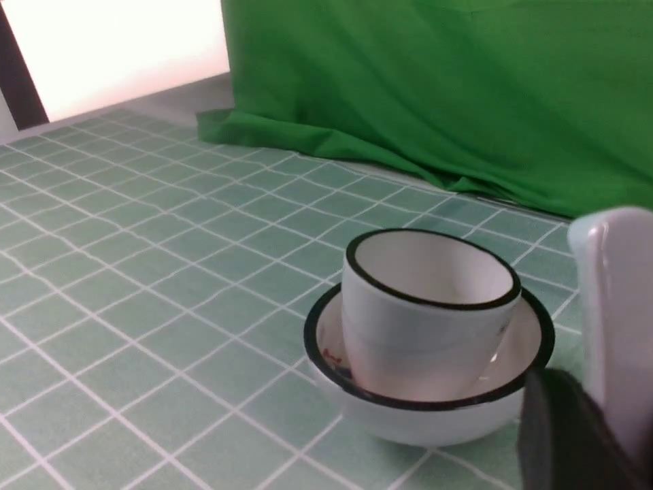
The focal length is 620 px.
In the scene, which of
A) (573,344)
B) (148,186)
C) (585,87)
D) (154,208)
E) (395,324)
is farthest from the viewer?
(148,186)

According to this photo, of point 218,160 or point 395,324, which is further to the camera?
point 218,160

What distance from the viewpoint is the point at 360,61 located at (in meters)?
0.563

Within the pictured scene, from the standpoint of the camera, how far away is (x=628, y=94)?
0.405 m

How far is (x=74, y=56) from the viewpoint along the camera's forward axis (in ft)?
4.746

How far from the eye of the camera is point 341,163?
23.33 inches

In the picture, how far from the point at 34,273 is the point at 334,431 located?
0.279 m

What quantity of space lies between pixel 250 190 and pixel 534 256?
0.259 meters

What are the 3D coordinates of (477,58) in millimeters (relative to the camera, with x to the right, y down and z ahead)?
(117, -145, 475)

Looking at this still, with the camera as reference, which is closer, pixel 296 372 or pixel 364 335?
pixel 364 335

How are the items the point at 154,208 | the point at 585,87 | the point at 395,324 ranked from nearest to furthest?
the point at 395,324 < the point at 585,87 < the point at 154,208

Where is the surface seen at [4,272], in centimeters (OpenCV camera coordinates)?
(-23.1, 2.0, 46.8)

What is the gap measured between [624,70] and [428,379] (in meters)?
0.277

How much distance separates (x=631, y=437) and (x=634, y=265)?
0.094ft

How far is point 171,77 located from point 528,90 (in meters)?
1.370

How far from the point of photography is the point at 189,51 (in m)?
1.698

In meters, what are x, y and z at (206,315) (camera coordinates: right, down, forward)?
(-0.075, 0.044, 0.394)

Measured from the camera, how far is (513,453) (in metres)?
0.272

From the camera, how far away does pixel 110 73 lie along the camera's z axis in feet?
4.996

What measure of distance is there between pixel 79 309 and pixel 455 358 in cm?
27.2

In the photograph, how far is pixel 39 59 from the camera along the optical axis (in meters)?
1.386

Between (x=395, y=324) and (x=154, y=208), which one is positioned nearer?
(x=395, y=324)

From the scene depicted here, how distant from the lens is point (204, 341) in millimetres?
372
